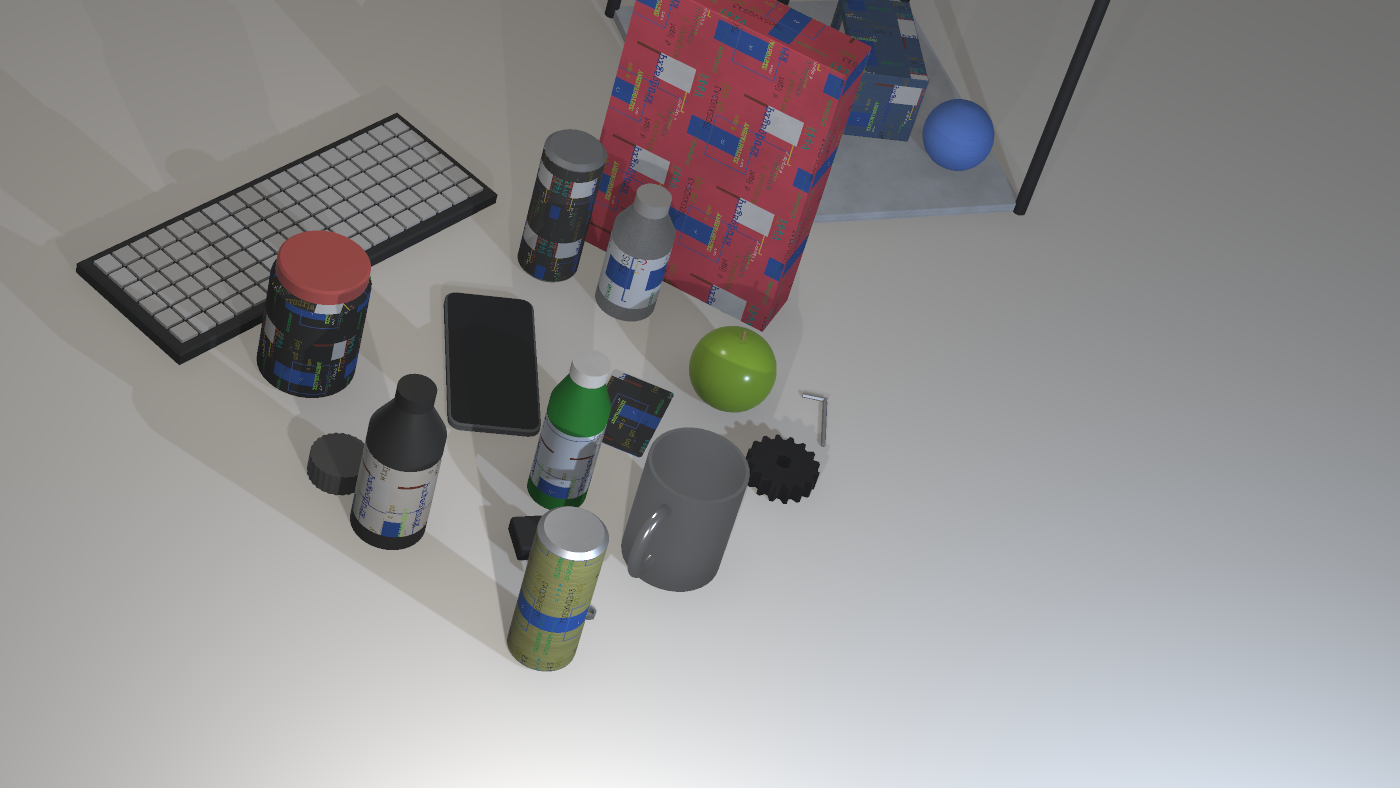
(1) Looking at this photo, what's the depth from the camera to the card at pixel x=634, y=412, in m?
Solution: Close to 2.40m.
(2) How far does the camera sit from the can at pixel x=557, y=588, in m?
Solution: 2.11m from the camera.
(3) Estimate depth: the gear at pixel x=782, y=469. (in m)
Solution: 2.36m, roughly.
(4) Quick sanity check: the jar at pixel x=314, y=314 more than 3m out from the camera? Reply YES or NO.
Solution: NO
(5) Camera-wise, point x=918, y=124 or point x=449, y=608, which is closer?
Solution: That's point x=449, y=608.
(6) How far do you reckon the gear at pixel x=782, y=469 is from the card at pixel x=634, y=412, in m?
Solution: ~0.13m
